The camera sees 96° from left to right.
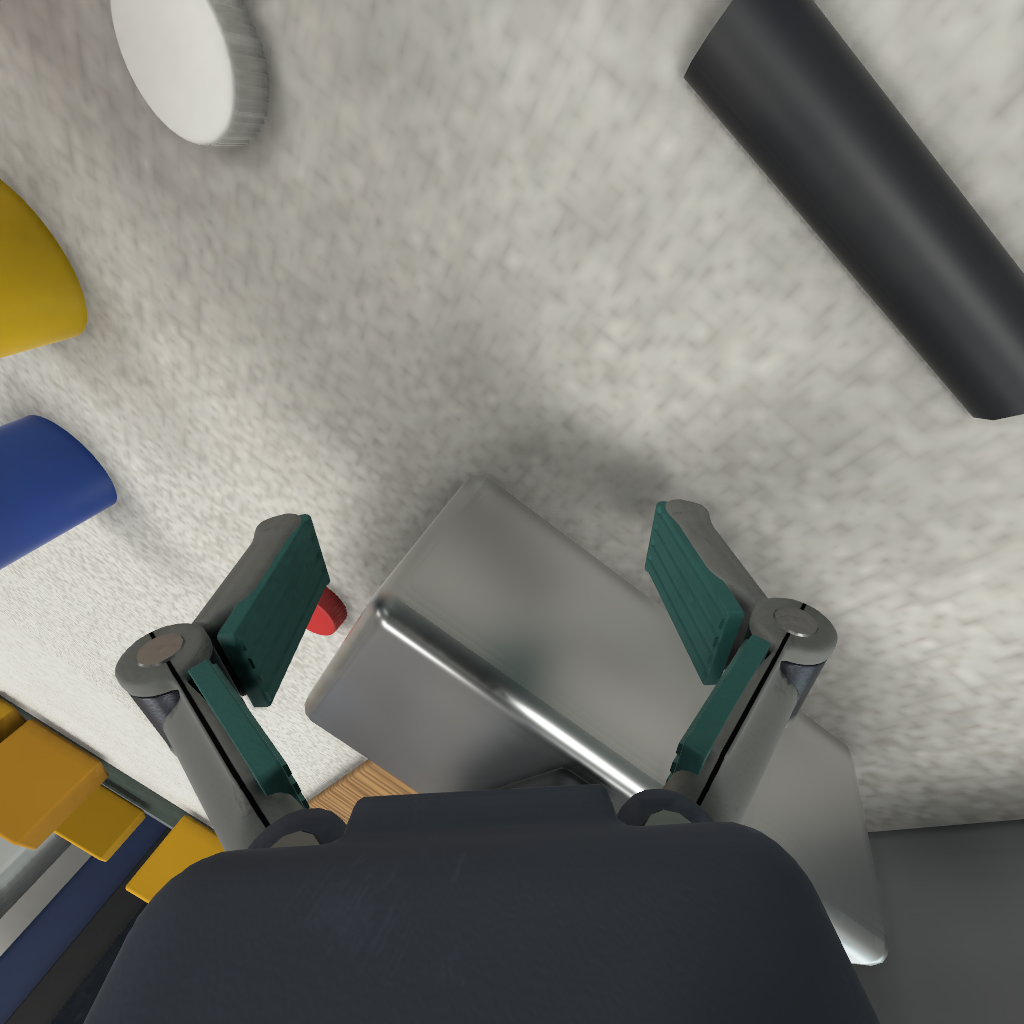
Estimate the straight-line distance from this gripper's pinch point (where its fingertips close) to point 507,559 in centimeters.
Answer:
2.2

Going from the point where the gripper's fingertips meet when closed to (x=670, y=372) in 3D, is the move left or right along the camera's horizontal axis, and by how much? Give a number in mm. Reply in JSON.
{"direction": "right", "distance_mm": 52}

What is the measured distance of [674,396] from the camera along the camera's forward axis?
5.20 inches

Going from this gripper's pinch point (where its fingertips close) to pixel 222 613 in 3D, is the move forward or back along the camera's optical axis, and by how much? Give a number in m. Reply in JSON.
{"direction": "back", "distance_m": 0.040}

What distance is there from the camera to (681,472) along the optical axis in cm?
14.5

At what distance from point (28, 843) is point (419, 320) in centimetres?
173.5

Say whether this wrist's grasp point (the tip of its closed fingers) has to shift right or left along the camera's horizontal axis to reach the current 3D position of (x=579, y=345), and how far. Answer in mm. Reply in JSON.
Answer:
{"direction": "right", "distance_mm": 27}

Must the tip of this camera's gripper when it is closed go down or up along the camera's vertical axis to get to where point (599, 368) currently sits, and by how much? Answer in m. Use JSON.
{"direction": "up", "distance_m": 0.050}

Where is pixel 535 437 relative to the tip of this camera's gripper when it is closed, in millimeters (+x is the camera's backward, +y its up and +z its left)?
(-21, 34, -15)

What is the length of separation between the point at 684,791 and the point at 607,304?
0.113 meters

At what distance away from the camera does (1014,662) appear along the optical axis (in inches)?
5.62

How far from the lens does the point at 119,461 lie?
0.268 meters

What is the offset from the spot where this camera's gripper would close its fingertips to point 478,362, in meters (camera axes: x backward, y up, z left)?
(-0.012, 0.056, 0.004)

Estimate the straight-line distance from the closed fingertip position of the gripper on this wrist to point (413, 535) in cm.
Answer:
8.4

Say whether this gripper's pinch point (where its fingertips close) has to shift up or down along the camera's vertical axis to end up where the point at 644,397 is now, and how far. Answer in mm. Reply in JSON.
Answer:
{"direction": "up", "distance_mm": 42}

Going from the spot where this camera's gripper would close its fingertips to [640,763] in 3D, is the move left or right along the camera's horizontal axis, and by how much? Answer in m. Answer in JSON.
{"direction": "right", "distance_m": 0.045}

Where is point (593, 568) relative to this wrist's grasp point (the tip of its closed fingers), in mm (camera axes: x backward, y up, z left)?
(-39, -13, -38)

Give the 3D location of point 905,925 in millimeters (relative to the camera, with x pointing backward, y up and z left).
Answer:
(-189, -170, -162)

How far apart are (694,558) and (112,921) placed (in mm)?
4032

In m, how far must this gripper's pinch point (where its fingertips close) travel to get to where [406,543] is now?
0.091
